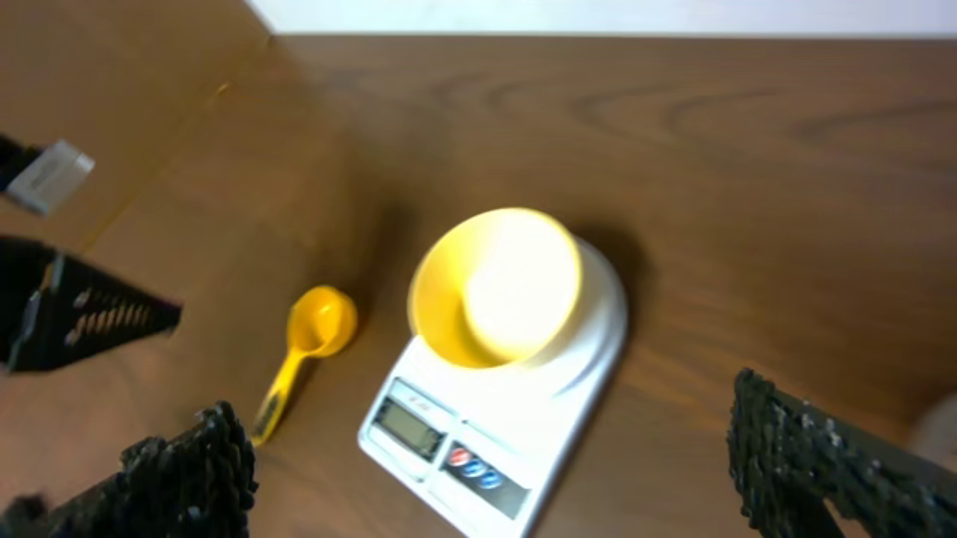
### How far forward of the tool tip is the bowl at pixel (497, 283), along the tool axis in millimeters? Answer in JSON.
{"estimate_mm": 258}

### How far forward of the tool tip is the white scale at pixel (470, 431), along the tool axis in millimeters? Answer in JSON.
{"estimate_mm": 192}

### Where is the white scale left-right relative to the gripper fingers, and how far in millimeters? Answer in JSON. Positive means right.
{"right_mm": -4}

